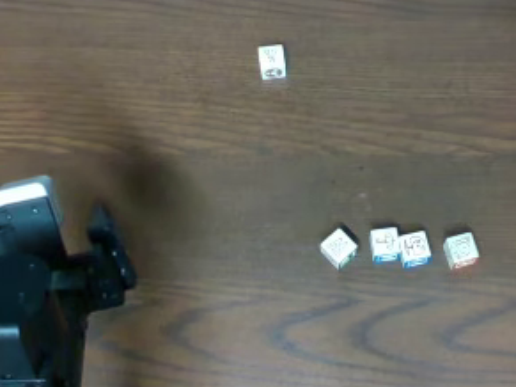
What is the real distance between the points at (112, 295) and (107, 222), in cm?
6.2
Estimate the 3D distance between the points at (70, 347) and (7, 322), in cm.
9.2
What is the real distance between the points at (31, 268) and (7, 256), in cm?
2.2
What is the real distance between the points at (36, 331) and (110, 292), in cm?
13.6
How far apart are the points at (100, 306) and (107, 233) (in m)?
0.066
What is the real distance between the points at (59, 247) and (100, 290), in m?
0.048
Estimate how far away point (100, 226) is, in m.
0.666
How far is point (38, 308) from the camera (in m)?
0.533
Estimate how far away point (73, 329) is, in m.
0.618
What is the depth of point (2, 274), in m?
0.548
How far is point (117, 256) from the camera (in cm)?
67.8
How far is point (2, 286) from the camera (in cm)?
54.0
